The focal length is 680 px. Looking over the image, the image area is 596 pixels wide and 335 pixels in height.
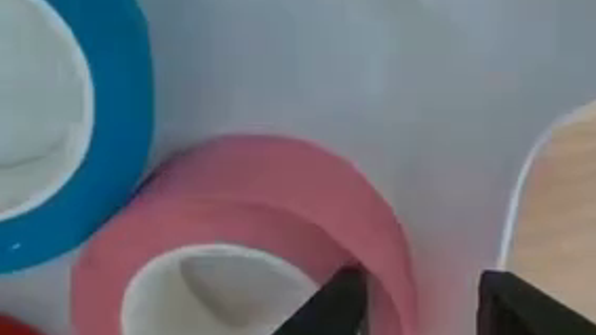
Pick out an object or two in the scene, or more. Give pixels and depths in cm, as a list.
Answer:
- tray (287,17): 14.3 cm

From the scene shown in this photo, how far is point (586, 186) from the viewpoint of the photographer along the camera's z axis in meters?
0.18

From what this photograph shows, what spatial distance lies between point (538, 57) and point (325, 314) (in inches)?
3.93

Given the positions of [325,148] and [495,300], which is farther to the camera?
[325,148]

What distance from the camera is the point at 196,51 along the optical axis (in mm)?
142

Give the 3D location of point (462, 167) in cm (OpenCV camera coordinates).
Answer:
(4.0, 0.0, 16.4)

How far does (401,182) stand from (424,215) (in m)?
0.01

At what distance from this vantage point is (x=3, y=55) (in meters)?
0.14

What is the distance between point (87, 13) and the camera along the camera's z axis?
4.52 inches

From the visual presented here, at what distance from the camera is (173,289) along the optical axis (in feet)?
0.48

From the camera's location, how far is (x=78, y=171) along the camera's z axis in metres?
0.12

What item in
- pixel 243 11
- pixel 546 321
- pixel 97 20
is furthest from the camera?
pixel 243 11

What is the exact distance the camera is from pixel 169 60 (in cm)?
14.2

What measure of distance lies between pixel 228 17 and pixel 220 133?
25 millimetres

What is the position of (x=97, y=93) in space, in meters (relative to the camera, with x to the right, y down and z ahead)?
(-0.034, -0.012, 0.119)

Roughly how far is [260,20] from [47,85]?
0.04 metres

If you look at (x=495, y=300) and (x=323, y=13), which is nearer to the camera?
(x=495, y=300)

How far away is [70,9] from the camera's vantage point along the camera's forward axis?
0.11m
